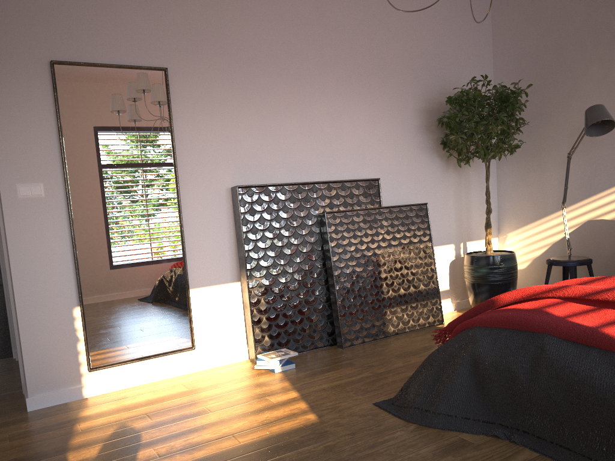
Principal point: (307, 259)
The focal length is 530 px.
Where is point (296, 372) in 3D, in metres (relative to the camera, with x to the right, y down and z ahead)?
(-0.07, 0.74, 3.47)

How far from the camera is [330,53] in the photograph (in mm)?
4049

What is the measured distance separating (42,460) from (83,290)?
3.53 ft

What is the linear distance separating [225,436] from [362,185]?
90.8 inches

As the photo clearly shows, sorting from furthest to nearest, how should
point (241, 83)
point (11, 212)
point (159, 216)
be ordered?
point (241, 83), point (159, 216), point (11, 212)

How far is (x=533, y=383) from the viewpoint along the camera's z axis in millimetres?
2209

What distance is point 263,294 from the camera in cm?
374

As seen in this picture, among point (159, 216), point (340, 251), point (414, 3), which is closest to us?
point (159, 216)

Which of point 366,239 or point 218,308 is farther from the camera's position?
point 366,239

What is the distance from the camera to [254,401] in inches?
118

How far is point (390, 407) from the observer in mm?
2754

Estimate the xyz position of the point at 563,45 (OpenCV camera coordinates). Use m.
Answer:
(2.10, -1.76, 4.37)

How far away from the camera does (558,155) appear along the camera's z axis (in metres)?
4.53

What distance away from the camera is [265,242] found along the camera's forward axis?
3746mm

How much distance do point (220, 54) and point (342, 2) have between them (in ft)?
3.75

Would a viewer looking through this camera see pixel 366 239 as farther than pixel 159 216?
Yes

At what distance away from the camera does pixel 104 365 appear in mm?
3318

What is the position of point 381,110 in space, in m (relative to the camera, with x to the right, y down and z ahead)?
(0.60, -1.22, 4.33)

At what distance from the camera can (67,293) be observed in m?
3.20

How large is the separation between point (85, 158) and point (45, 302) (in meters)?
0.89

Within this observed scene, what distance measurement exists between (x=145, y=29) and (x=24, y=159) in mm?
1104

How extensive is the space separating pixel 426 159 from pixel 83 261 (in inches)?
114

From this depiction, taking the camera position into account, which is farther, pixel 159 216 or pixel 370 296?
pixel 370 296
